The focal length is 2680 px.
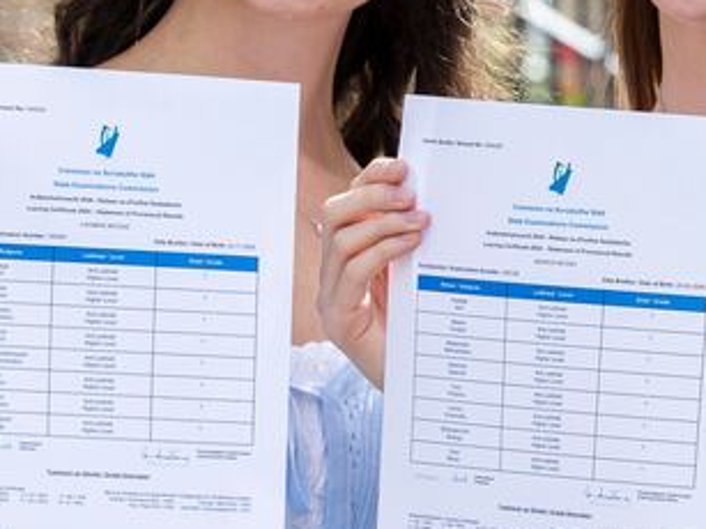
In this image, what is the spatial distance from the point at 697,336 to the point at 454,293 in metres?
0.22

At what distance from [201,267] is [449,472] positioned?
0.29 m

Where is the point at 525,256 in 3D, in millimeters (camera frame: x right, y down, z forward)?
(152, -7, 2364)

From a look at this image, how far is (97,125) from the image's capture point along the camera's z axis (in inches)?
94.3

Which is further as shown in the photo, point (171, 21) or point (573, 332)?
point (171, 21)

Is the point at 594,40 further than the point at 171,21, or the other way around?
the point at 594,40

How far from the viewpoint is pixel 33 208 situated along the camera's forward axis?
94.3 inches

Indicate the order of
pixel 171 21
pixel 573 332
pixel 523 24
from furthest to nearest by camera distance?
pixel 523 24
pixel 171 21
pixel 573 332

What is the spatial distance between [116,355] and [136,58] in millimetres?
495

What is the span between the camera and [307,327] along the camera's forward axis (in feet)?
8.72

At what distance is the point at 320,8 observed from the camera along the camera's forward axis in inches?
104

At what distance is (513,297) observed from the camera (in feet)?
7.77

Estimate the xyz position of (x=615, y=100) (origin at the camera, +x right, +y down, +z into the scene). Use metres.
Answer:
(0.27, -0.17, 2.79)

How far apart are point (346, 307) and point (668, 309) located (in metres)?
0.29

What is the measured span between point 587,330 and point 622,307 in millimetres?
37

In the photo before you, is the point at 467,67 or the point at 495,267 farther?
the point at 467,67

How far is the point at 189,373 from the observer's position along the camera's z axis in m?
2.41

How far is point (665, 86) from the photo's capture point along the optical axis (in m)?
2.58

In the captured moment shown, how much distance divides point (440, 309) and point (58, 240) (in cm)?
35

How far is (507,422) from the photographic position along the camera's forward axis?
2.37m

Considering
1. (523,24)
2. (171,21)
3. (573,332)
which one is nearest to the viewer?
(573,332)

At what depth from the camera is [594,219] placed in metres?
2.36

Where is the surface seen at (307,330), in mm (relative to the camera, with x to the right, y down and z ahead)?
(-45, 65, 2653)
